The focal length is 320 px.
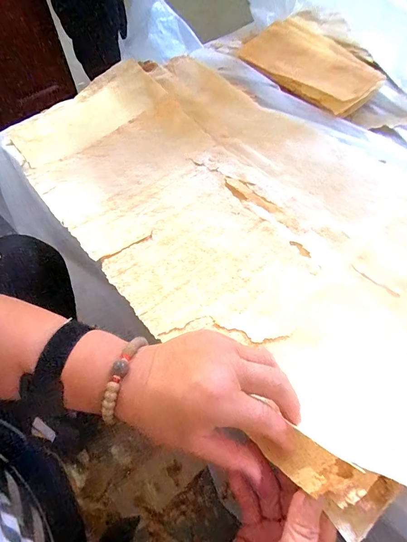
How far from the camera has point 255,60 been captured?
2.094ft

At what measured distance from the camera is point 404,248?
393mm

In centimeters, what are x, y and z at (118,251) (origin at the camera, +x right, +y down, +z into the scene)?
(-10.7, -2.5, 41.2)

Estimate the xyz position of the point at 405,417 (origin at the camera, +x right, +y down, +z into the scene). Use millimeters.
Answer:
(175, 127, 281)

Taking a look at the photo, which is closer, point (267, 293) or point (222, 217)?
point (267, 293)

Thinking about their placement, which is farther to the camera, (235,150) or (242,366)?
(235,150)

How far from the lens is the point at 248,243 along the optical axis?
16.21 inches

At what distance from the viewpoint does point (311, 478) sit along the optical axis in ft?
0.775

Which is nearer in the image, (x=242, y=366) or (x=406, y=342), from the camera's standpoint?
(x=242, y=366)

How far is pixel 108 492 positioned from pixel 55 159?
0.663 metres

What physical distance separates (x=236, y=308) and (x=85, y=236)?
0.215m

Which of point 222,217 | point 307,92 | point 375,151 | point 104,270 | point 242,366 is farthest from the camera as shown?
point 307,92

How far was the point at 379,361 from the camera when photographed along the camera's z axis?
31.7 cm

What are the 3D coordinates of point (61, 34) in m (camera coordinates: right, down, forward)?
(-0.429, -0.716, 0.979)

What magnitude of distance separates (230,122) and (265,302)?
333 millimetres

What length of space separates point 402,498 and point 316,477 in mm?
113

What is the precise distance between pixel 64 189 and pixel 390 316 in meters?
0.454

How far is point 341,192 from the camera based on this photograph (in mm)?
450

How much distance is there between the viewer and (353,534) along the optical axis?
9.15 inches

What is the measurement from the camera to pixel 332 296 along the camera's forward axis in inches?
14.43

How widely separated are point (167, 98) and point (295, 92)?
232mm

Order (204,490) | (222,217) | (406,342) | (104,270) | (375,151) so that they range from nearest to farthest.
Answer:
(406,342) < (104,270) < (222,217) < (375,151) < (204,490)

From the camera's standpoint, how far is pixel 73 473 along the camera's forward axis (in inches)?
26.90
